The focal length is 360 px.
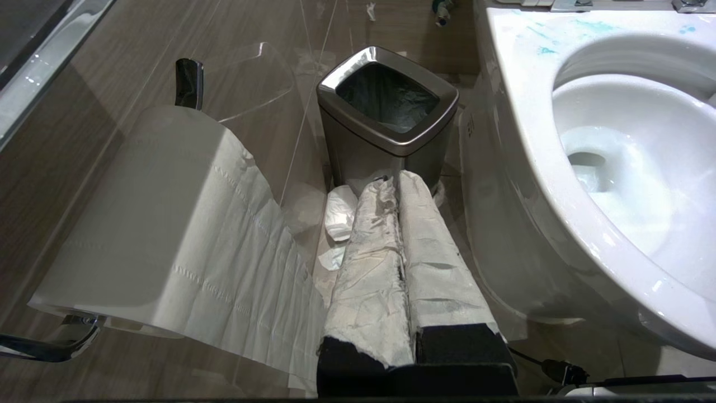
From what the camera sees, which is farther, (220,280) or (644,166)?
(644,166)

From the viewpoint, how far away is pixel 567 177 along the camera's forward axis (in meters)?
0.387

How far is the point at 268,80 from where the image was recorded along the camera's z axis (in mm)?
464

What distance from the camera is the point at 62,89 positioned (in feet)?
0.652

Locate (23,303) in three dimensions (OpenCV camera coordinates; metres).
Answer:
(-0.176, 0.052, 0.190)

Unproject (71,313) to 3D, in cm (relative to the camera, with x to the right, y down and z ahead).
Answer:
(-11.5, 4.4, 14.5)

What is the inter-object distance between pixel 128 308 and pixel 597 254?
37.7 centimetres

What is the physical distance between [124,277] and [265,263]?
0.102 m

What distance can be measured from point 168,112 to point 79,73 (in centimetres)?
7.1

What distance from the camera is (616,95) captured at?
557 millimetres

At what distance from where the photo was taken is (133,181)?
0.169 metres

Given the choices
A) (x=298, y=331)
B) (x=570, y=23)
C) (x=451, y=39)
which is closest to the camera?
(x=298, y=331)

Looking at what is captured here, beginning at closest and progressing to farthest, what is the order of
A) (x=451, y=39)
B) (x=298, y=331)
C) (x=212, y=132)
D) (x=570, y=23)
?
(x=212, y=132)
(x=298, y=331)
(x=570, y=23)
(x=451, y=39)

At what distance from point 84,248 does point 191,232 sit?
42mm

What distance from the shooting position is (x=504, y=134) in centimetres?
45.4

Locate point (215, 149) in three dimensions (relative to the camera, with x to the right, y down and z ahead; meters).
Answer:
(-0.074, -0.029, 0.189)

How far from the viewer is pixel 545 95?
0.443 metres

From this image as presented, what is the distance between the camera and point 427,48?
1012mm

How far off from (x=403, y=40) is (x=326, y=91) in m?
0.477

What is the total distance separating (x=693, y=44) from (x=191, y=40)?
617 millimetres

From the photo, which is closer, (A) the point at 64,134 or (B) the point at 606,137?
(A) the point at 64,134

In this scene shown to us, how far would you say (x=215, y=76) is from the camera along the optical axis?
334mm

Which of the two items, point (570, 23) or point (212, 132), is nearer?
point (212, 132)
